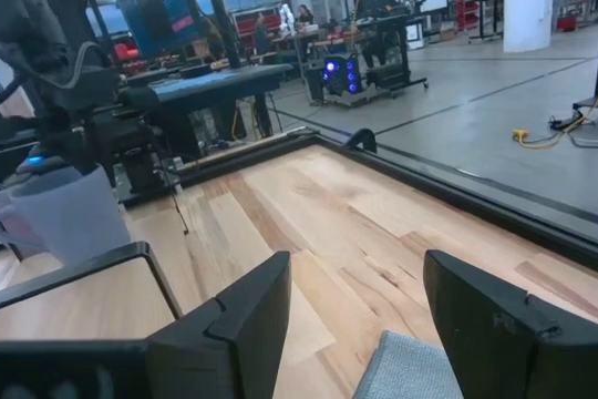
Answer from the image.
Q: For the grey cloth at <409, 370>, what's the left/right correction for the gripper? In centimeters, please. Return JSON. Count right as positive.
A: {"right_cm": 4.9}
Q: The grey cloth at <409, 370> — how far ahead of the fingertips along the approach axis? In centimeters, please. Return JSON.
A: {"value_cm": 9.5}
